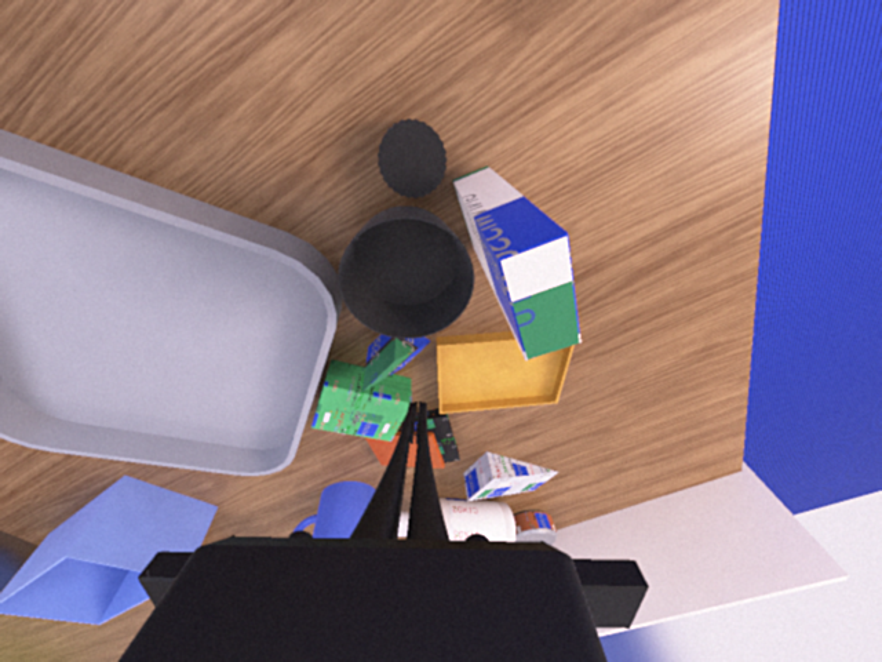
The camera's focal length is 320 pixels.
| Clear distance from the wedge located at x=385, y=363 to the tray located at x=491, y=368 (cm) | 0.5 centimeters |
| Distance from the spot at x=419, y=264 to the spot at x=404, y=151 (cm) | 7.8 centimeters |
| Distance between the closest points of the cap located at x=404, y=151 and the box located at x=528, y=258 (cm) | 0.9 centimeters |
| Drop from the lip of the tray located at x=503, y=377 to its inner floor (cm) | 1.1 centimeters |
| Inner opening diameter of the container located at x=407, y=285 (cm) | 8.6 centimeters |
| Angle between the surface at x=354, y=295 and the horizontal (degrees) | 83° |
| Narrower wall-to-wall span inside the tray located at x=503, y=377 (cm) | 8.8 centimeters |
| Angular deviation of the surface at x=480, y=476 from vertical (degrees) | 0° |
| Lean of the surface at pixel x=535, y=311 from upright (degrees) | 90° |
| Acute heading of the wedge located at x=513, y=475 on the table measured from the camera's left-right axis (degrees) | 31° |
